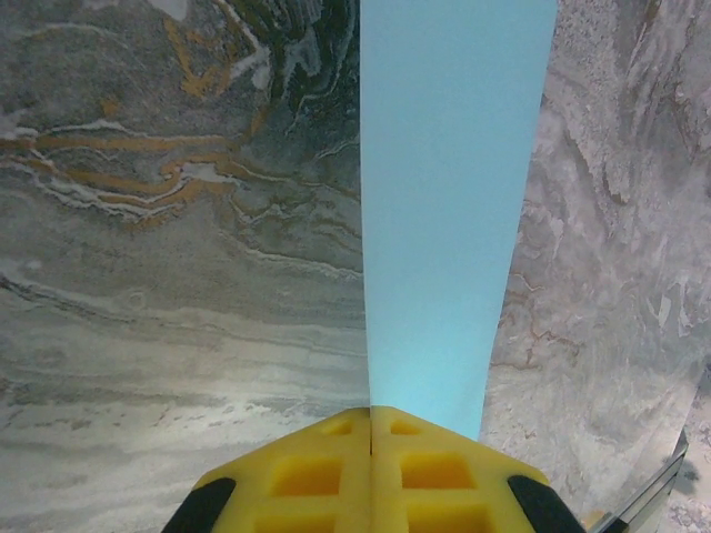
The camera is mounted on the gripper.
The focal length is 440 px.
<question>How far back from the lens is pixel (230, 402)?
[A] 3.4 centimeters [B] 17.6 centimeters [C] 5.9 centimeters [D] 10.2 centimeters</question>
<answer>[D] 10.2 centimeters</answer>
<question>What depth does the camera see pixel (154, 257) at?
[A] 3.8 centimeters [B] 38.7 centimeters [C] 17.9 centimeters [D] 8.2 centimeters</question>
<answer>[D] 8.2 centimeters</answer>
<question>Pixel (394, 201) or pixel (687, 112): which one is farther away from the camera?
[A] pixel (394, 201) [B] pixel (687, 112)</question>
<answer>[B] pixel (687, 112)</answer>
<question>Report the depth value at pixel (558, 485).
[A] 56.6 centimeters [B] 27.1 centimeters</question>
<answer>[B] 27.1 centimeters</answer>
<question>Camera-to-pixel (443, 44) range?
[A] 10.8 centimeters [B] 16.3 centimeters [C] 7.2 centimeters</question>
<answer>[A] 10.8 centimeters</answer>
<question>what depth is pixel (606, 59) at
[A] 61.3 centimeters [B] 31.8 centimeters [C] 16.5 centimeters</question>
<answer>[C] 16.5 centimeters</answer>
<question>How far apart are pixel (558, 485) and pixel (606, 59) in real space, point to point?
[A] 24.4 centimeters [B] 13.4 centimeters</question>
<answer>[A] 24.4 centimeters</answer>
